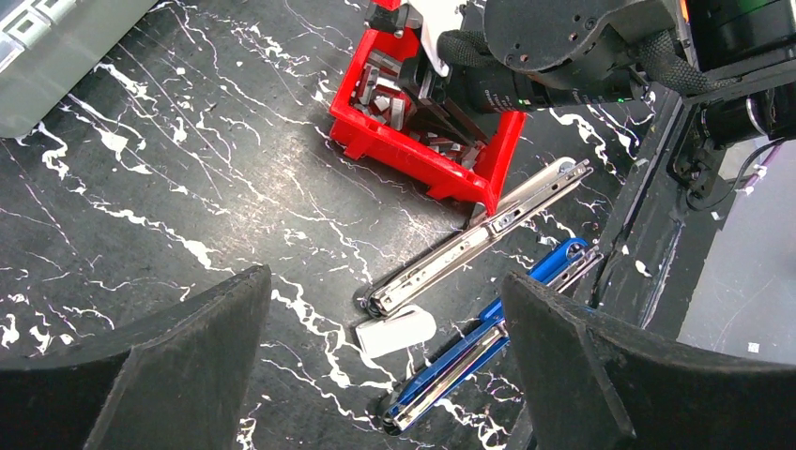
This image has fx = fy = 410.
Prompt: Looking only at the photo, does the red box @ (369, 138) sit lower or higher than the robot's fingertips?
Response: higher

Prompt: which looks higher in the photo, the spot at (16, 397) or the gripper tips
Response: the gripper tips

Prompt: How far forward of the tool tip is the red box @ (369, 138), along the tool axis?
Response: 7.0 in

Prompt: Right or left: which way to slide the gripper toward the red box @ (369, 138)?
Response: left

